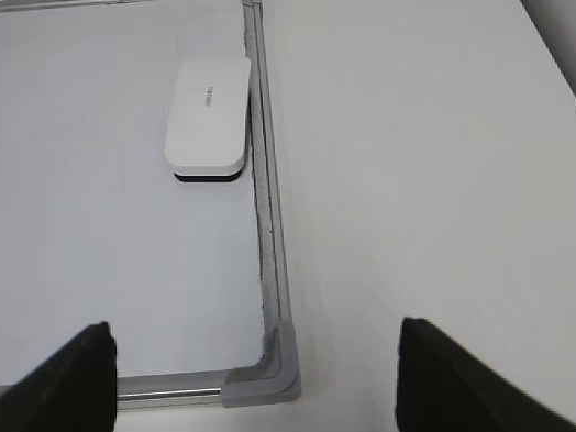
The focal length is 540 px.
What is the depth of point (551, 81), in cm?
48.4
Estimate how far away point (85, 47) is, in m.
0.545
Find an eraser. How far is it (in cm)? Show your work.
Location: (210, 120)
Opposite edges: (168, 117), (248, 119)
Size in the image = √((248 - 168)² + (119 - 117)²) = 80 px
True size ≈ 6.8 cm
Distance = focal length · true size / size in the image = 540 · 6.8 / 80 = 45.9 cm
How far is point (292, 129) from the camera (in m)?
0.466
